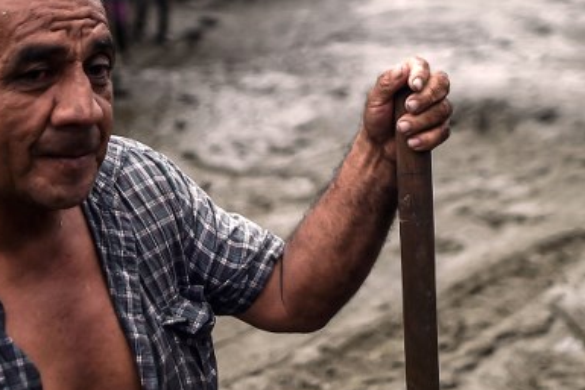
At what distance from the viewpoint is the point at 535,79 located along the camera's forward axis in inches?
405

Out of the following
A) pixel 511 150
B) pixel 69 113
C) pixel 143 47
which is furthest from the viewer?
pixel 143 47

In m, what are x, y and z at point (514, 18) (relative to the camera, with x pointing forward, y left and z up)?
(15.65, -2.95, 2.34)

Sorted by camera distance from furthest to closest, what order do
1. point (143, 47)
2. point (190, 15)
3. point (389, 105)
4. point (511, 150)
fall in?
point (190, 15)
point (143, 47)
point (511, 150)
point (389, 105)

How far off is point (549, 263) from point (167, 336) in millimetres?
3932

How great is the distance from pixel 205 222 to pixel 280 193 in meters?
4.88

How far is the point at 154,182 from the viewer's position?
1932 millimetres

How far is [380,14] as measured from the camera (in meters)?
16.9

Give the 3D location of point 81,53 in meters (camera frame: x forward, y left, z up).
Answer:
(1.63, 0.29, 0.20)

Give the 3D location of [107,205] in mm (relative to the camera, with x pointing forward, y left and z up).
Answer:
(1829, 291, -17)

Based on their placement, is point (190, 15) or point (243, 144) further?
point (190, 15)

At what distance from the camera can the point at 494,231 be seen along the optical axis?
6.01m

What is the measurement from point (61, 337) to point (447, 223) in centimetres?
459

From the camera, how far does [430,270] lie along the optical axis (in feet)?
6.41

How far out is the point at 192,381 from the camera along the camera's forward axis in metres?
1.83

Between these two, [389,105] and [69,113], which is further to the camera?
[389,105]

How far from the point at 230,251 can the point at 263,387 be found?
2.30 m

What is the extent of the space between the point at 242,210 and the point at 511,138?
2.39m

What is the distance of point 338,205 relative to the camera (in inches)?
79.1

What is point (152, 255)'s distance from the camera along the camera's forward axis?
73.2 inches

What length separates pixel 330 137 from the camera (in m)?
8.43

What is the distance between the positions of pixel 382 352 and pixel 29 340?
2975mm

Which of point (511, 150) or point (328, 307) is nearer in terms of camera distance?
point (328, 307)
